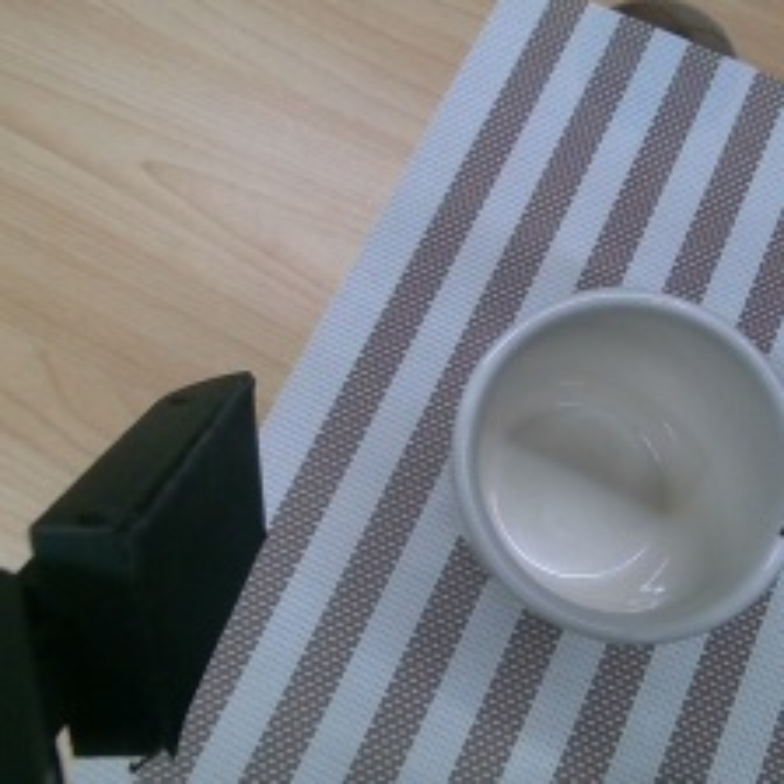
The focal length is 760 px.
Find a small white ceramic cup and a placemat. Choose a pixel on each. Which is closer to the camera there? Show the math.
Small white ceramic cup: at (624, 414), depth ≈ 19.8 cm
Placemat: at (635, 166), depth ≈ 22.4 cm
Compare the depths: 19.8 < 22.4
Answer: small white ceramic cup
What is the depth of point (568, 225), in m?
0.219
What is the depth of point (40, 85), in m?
0.228
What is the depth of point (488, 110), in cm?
22.8
